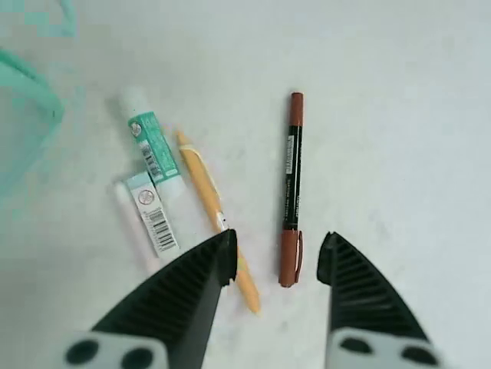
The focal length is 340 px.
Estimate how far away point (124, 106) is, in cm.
26.0
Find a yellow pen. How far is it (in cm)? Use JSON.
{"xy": [216, 221], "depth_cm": 25.9}
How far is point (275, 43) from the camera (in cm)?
27.6
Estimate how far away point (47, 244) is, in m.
0.250
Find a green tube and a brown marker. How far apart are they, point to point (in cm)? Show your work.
Green tube: pixel (153, 151), depth ≈ 25.1 cm
Brown marker: pixel (291, 187), depth ≈ 26.6 cm
Difference in the image plane ≈ 10.6 cm
Depth difference = 26.6 - 25.1 = 1.5 cm
Distance = √(difference in the image plane² + depth difference²) = √(10.6² + 1.5²) = 10.7 cm
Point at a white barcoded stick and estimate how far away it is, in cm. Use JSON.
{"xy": [146, 218], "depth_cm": 25.6}
